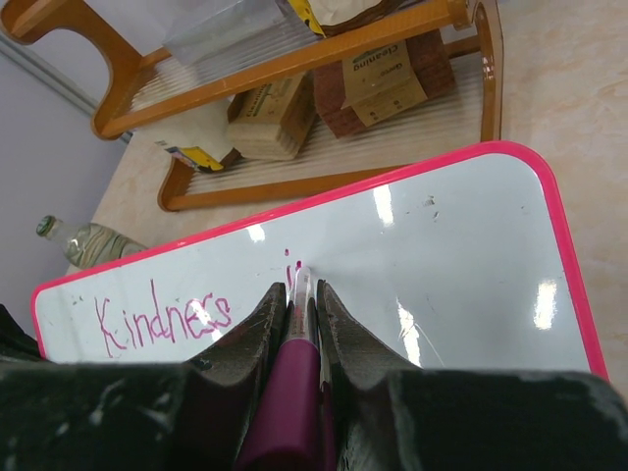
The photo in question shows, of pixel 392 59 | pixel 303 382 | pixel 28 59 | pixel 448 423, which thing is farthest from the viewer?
pixel 28 59

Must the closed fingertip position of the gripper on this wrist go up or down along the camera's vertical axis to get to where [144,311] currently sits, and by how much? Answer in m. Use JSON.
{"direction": "down", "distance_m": 0.034}

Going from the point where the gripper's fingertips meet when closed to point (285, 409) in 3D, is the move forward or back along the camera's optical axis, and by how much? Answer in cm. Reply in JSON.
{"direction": "back", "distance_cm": 8.6}

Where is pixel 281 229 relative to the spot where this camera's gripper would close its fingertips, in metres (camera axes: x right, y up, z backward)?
(-0.015, 0.026, -0.070)

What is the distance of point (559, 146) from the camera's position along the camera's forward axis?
1.130 ft

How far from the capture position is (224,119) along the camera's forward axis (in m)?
0.526

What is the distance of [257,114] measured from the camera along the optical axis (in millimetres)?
500

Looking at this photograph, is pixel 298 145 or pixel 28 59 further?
pixel 28 59

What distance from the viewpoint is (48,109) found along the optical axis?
78.1 cm

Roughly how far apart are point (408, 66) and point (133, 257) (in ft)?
1.045

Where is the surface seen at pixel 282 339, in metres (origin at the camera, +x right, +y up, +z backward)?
(-0.008, -0.026, -0.102)

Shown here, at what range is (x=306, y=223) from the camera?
0.211 metres

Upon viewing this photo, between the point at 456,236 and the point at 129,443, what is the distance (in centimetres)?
16.9

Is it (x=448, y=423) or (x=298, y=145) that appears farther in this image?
(x=298, y=145)

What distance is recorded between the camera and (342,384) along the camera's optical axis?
6.3cm

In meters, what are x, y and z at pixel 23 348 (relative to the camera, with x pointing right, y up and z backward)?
(-0.270, -0.102, -0.353)

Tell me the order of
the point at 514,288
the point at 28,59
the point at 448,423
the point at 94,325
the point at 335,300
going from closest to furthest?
1. the point at 448,423
2. the point at 335,300
3. the point at 514,288
4. the point at 94,325
5. the point at 28,59

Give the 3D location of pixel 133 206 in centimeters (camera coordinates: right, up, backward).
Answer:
(-33.8, 6.1, -71.9)

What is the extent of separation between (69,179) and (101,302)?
2.085 ft

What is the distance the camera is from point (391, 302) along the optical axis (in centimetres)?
19.6

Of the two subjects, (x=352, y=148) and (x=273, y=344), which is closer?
(x=273, y=344)

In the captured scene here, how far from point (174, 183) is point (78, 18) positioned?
0.805 ft

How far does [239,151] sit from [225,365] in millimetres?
510

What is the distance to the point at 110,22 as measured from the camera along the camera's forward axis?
0.628 metres

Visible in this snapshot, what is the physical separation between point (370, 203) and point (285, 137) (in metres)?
0.314

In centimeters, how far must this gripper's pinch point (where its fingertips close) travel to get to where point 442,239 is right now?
7.4

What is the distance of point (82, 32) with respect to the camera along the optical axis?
0.493 metres
